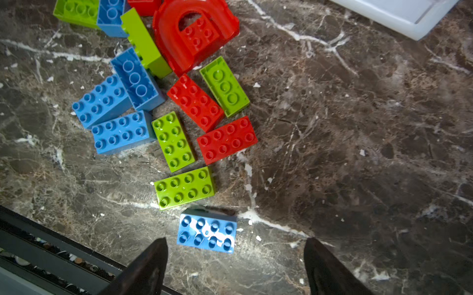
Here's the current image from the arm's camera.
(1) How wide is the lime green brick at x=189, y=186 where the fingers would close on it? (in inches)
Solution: 1.2 in.
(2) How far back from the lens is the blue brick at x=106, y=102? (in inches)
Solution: 7.6 in.
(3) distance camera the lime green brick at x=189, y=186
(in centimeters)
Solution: 18.6 cm.
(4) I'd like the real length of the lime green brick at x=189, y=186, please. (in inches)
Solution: 2.5 in.
